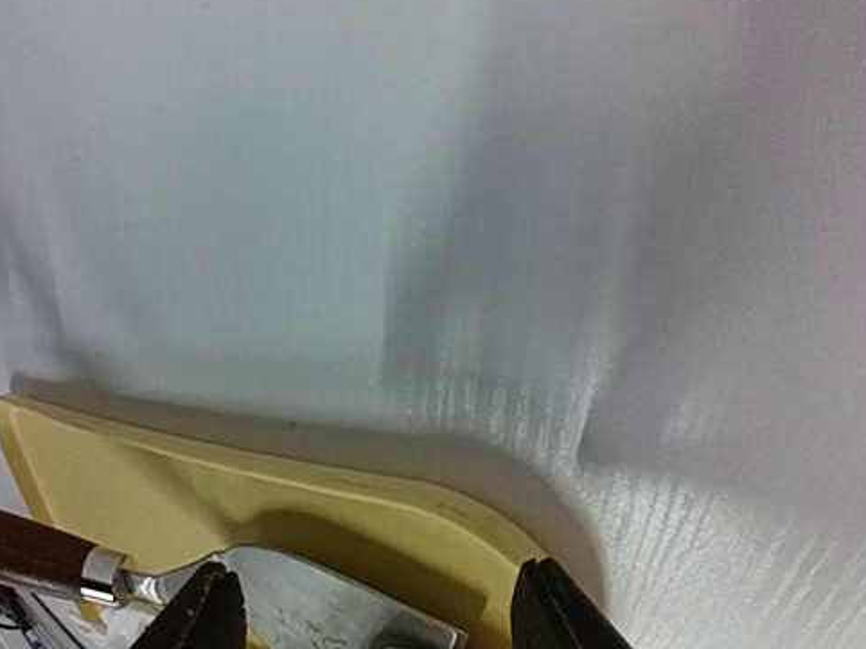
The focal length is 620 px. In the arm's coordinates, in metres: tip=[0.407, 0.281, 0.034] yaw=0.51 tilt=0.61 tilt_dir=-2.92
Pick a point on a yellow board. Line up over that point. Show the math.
Yellow board: pixel (164, 498)
Where the gripper would land: (494, 478)
Error right in the picture: about -0.126 m
Error up in the picture: about -0.063 m
Picture right, in the arm's axes = (cos(yaw), sin(yaw)) = (cos(0.51), sin(0.51)) = (0.873, 0.488)
Picture up, in the arm's axes = (-sin(yaw), cos(yaw)) = (-0.488, 0.873)
Move = error right * picture right + error up * picture up = -0.126 * (0.873, 0.488) + (-0.063) * (-0.488, 0.873) = (-0.079, -0.116) m
Target = tip + move = (0.407, 0.281) + (-0.079, -0.116) = (0.328, 0.165) m
Length of the move = sqrt((-0.079)^2 + (-0.116)^2) = 0.140 m
Lined up before moving (within 0.02 m)? 0.140 >= 0.02, so no
